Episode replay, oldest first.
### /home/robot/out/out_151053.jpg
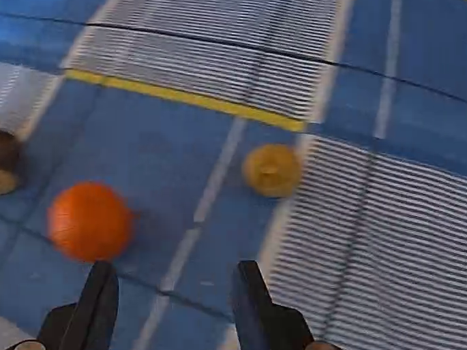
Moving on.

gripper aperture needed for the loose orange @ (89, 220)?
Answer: 4.1 centimeters
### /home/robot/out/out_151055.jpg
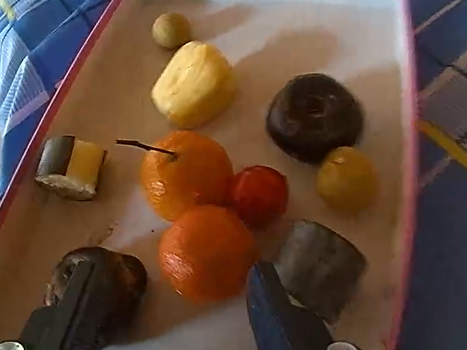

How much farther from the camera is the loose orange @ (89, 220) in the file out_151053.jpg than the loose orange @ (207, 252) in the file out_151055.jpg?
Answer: 3.6 centimeters
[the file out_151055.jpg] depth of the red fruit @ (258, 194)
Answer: 17.1 centimeters
